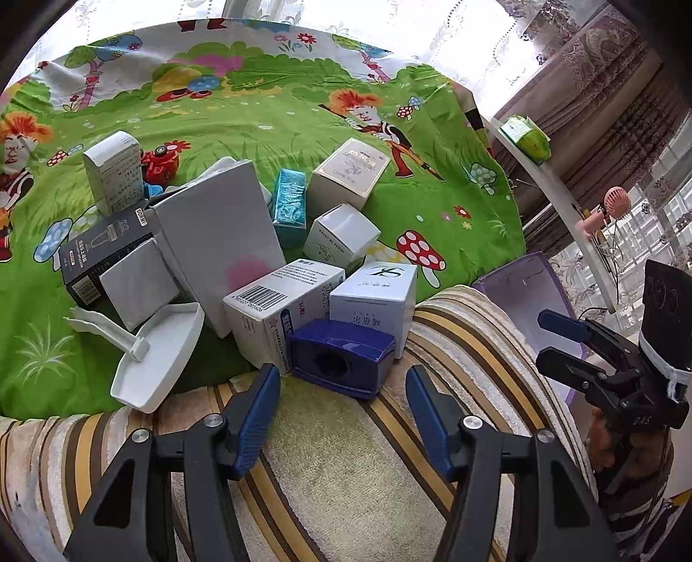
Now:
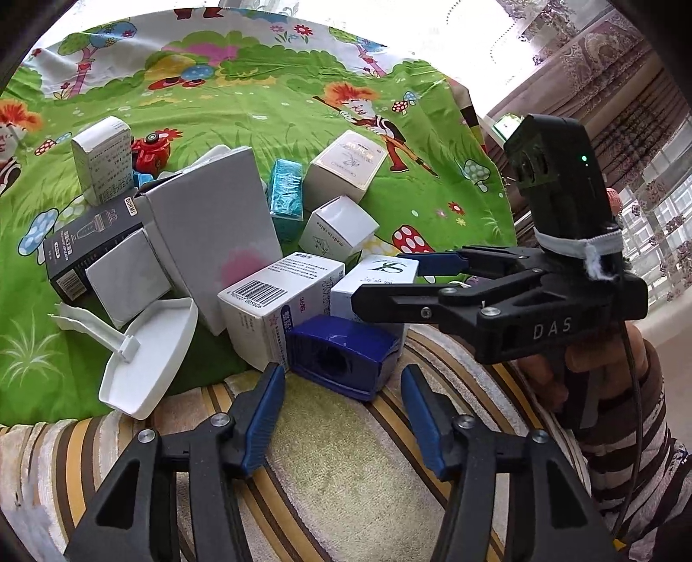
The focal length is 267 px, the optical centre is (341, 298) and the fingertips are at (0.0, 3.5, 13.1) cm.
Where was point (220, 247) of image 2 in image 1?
[225, 255]
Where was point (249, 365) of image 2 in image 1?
[252, 366]
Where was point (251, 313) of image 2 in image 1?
[253, 316]
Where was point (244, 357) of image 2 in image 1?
[248, 358]
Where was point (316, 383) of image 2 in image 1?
[315, 384]
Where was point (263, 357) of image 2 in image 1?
[264, 357]
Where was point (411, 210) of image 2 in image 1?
[416, 215]
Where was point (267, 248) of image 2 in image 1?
[270, 255]
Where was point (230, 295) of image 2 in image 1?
[235, 300]
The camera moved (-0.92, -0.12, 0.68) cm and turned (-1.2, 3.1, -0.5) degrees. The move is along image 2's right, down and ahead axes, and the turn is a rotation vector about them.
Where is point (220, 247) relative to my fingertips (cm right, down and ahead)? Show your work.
In image 1: (225, 255)
Lens distortion: small
With the camera's turn undone = (225, 255) rotated by (1.2, -3.1, 0.5) degrees = (207, 247)
Shift in x = 207 - 220 = -13 px
Pixels from centre = 207 - 341 = -134 px
Depth = (focal length * move right - pixels from centre * move ahead) / shift = (267 * (-0.92) - (-134) * 0.68) / (-13) = (-245.64 - (-91.12)) / (-13) = -154.52 / (-13) = 11.9 cm
Right of the camera: about -5.9 cm
Down from the camera: about -2.5 cm
From the fingertips = (right, down, depth) - fingertips = (-5.9, -2.5, 11.9) - (0.0, 3.5, 13.1) = (-5.9, -6.0, -1.2) cm
Would closing now pinch that exact spot? no
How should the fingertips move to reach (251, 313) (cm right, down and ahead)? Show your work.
In image 1: (253, 316)
Lens distortion: too large to triangulate
Depth: about 11.5 cm
Right of the camera = (x - centre x) * depth / focal length = (251 - 341) * 11.5 / 267 = -3.9 cm
Down from the camera = (y - centre y) * depth / focal length = (313 - 298) * 11.5 / 267 = 0.6 cm
From the fingertips = (right, down, depth) - fingertips = (-3.9, 0.6, 11.5) - (0.0, 3.5, 13.1) = (-3.9, -2.9, -1.6) cm
Would closing now pinch that exact spot? no
